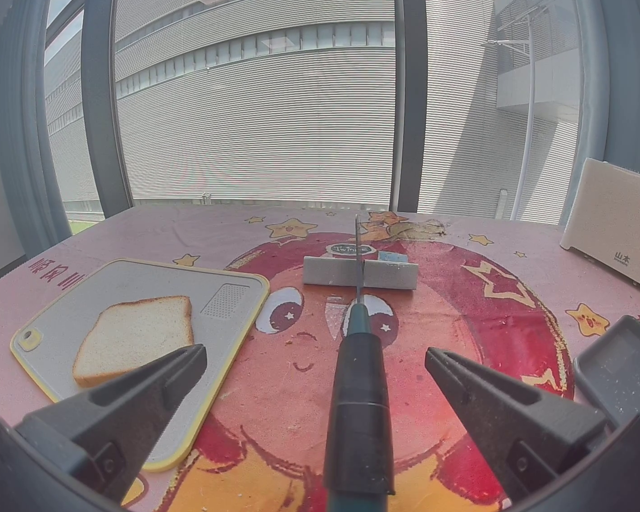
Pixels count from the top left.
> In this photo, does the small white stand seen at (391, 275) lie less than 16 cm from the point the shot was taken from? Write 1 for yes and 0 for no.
0
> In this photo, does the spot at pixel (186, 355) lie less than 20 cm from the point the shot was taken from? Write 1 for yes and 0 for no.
1
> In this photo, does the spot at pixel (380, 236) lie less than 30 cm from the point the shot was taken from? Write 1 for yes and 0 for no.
0
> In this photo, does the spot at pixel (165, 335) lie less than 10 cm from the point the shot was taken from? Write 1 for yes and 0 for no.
0
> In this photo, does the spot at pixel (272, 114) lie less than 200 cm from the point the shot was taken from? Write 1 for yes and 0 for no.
1
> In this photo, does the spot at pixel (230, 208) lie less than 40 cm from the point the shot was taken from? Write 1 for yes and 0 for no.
0
